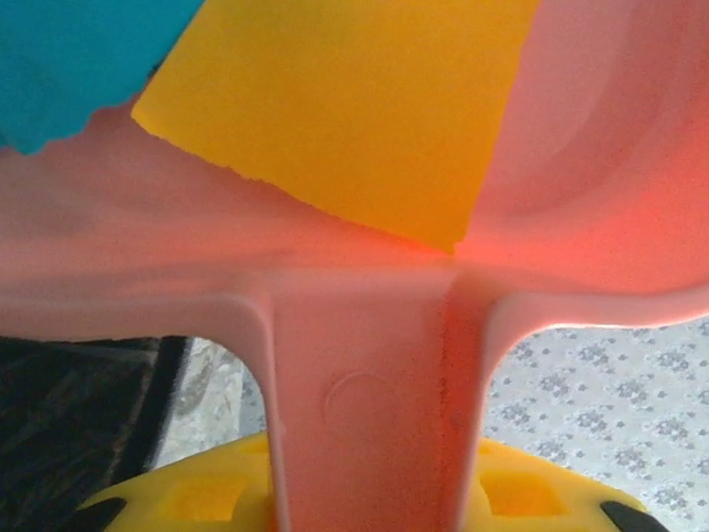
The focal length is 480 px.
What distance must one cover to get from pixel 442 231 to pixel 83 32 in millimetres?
65

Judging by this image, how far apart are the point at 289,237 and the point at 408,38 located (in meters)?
0.04

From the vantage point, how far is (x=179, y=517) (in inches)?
2.58

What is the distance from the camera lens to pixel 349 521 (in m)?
0.06

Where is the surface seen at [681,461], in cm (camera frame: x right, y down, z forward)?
(55.3, 33.1, 80.2)

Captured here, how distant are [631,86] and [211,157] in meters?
0.07

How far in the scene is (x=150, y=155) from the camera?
0.269 ft

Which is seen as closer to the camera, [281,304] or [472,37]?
[281,304]

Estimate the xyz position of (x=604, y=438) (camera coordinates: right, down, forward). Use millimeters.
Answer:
(437, 301, 830)

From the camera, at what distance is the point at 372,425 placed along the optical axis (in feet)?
0.20

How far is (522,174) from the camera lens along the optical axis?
0.09m

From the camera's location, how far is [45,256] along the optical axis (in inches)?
2.53

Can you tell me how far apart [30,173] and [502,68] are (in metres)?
0.08

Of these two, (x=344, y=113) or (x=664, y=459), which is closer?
(x=344, y=113)

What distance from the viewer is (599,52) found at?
0.274 feet

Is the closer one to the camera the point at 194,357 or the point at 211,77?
the point at 211,77

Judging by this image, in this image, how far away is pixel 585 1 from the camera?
8.2 cm

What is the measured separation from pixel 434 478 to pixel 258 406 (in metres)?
0.88

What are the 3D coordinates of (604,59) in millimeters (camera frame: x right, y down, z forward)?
(44, -36, 84)

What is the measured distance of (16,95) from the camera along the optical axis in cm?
7.5

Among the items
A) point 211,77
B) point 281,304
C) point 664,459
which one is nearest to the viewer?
point 281,304

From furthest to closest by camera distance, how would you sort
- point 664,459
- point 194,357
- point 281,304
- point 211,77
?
1. point 664,459
2. point 194,357
3. point 211,77
4. point 281,304

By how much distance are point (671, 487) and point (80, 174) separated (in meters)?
1.00
